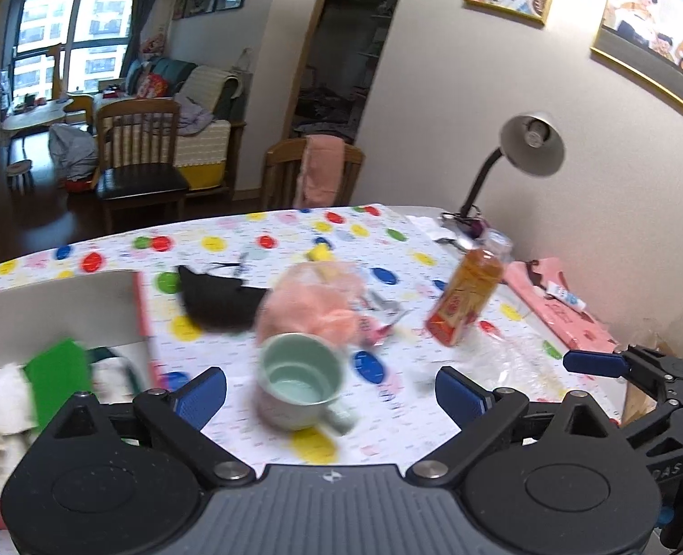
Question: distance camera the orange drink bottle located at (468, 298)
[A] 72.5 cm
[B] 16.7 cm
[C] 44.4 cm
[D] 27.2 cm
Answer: [C] 44.4 cm

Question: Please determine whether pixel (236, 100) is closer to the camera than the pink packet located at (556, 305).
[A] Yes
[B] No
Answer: [B] No

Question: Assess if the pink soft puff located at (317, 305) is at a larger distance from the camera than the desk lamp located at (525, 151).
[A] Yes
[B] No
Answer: [B] No

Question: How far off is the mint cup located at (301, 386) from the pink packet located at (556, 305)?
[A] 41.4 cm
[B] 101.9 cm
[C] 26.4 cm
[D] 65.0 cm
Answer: [D] 65.0 cm

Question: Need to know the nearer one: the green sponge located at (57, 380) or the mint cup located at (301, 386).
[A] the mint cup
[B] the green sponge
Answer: [B] the green sponge

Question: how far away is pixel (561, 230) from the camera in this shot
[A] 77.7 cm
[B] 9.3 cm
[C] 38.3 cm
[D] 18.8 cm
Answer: [A] 77.7 cm

